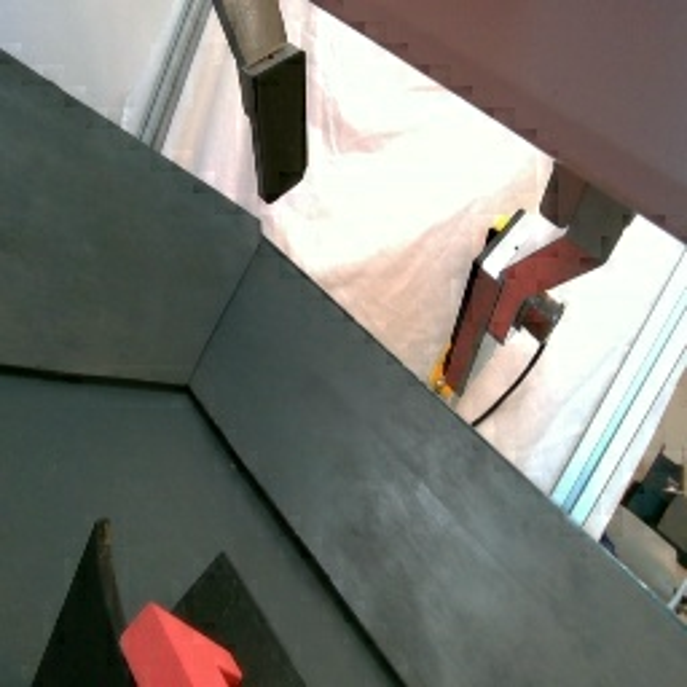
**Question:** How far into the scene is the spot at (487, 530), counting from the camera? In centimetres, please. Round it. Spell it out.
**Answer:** forty centimetres

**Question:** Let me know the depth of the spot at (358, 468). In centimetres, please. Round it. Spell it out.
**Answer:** forty-three centimetres

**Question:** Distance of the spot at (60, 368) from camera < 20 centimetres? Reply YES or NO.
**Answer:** NO

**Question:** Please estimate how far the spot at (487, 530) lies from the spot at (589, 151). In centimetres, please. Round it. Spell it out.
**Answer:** thirty-eight centimetres

